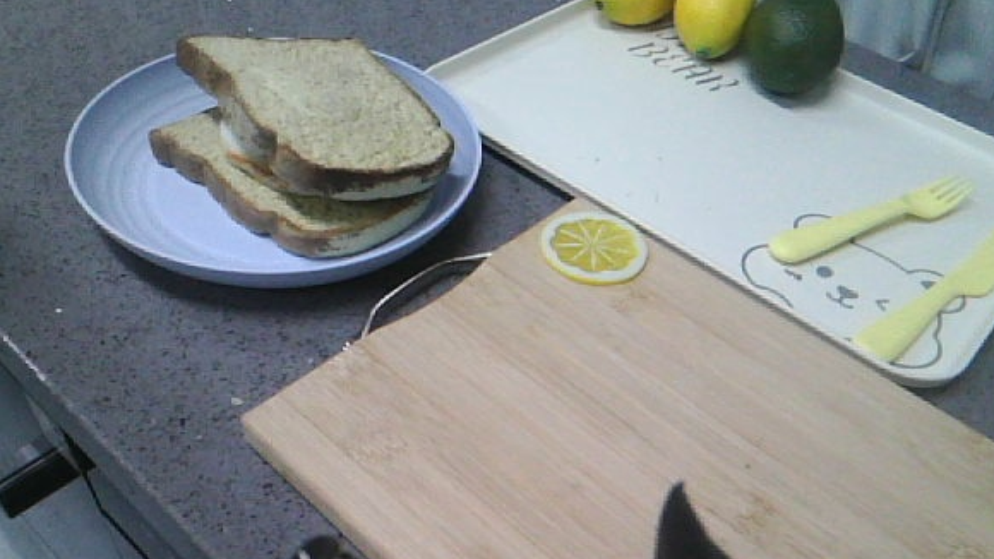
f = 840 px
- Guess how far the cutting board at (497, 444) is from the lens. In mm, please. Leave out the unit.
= 365
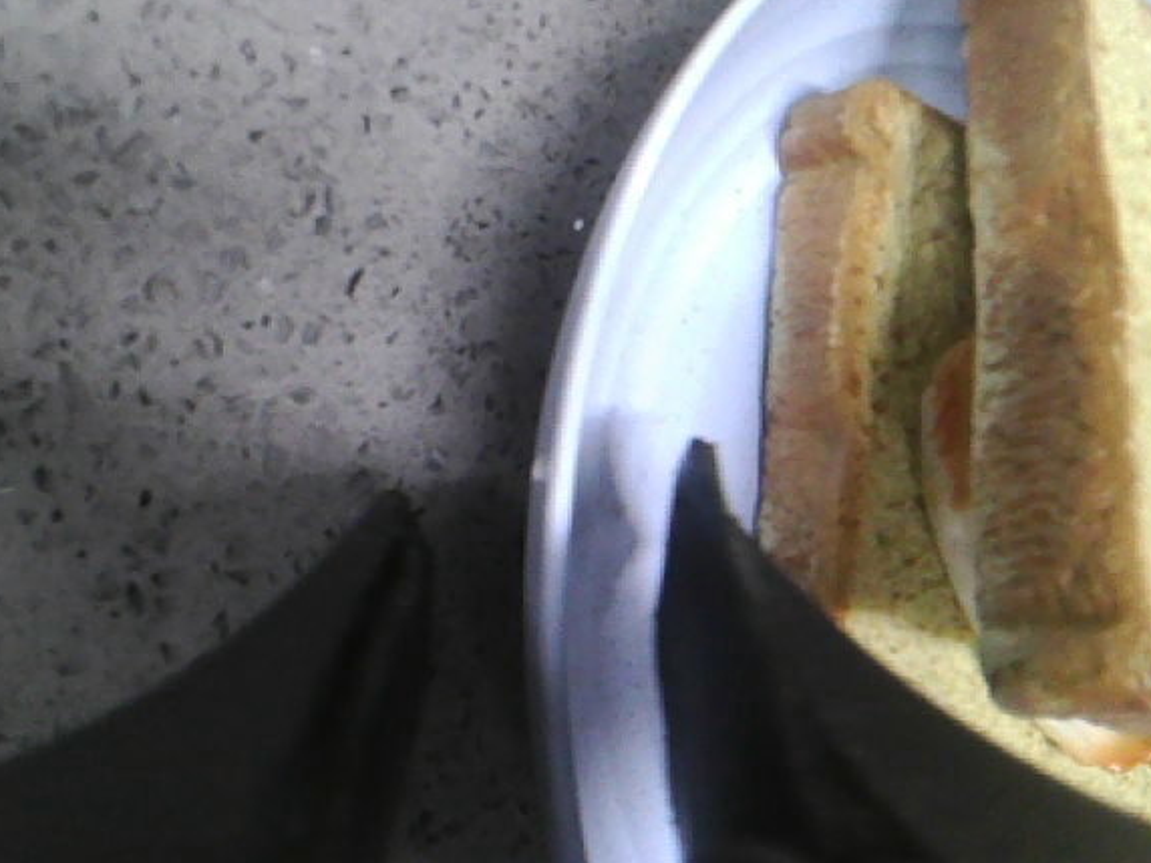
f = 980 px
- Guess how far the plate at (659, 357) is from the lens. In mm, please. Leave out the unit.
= 148
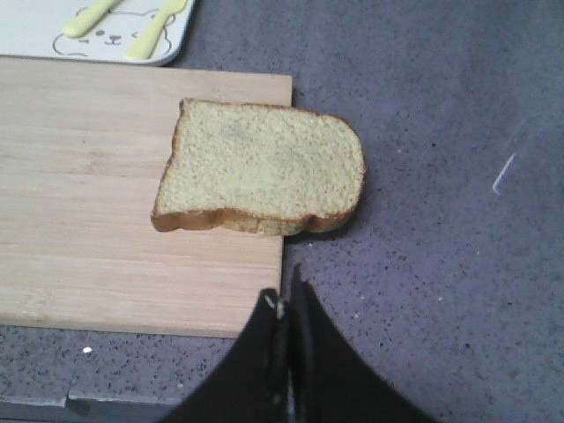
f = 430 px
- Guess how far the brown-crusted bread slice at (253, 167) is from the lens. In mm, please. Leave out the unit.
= 304
